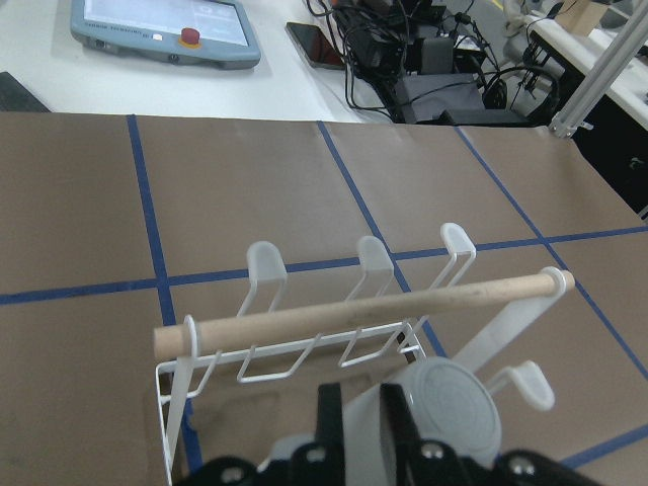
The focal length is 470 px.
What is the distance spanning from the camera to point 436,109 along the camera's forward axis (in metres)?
0.790

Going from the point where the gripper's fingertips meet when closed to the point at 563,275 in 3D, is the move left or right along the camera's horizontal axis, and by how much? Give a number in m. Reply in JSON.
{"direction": "right", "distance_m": 0.133}

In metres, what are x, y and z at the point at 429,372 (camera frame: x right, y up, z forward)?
(0.054, -0.067, 0.245)

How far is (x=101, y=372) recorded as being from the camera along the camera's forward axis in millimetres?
351

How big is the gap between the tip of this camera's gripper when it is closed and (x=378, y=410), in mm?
92

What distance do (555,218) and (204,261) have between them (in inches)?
19.39

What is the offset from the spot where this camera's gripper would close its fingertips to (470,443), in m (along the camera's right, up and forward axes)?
(0.057, -0.038, 0.063)

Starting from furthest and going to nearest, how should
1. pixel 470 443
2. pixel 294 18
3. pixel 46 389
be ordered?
pixel 294 18, pixel 46 389, pixel 470 443

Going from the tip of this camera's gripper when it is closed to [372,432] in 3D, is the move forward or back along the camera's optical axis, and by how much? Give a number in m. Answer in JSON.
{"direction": "forward", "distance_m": 0.085}

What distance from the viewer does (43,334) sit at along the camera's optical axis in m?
0.357

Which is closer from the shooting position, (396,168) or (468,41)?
(396,168)

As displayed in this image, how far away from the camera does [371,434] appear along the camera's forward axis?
0.245 metres

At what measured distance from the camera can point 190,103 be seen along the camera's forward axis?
2.323 feet

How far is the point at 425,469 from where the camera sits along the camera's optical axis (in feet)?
0.360

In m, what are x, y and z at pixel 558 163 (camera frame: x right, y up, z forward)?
(0.380, 0.130, 0.770)

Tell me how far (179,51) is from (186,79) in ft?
0.159

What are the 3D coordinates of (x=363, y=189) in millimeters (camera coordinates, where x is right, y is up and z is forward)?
(47, 66, 581)

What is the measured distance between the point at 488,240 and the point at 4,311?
19.94 inches

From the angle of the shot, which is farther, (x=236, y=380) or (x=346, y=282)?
(x=346, y=282)

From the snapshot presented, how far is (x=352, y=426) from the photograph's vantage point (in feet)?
0.840

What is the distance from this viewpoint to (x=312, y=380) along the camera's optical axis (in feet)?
1.297

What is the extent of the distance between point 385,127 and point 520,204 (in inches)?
8.71

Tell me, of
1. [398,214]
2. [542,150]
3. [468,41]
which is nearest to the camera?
[398,214]

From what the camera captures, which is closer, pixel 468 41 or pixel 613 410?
pixel 613 410

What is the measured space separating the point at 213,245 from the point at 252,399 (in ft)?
0.518

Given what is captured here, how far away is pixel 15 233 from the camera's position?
40.5cm

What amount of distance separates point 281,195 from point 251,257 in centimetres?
28.1
